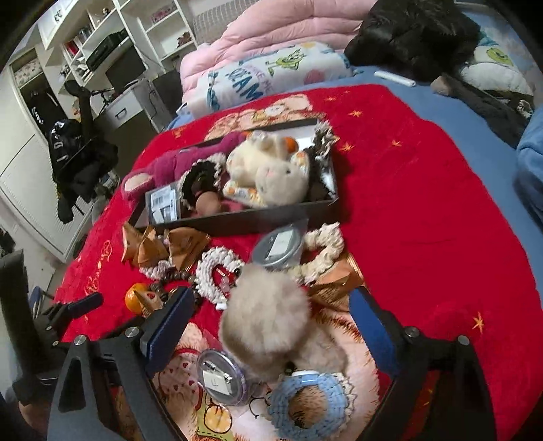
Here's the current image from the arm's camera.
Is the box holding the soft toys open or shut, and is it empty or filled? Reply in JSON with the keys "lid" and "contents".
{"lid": "open", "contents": "filled"}

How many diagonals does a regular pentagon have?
A regular pentagon has five diagonals.

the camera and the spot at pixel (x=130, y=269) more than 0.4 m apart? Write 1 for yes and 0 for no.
0

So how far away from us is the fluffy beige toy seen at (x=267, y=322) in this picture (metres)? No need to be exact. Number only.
0.12

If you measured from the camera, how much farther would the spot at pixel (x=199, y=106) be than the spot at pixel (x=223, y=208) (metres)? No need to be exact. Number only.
0.36

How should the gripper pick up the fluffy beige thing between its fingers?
Close the fingers gently around its sides and lift slowly, since it is soft and other items lie close against it.

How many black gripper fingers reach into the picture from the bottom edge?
There are two black gripper fingers reaching in from the bottom.

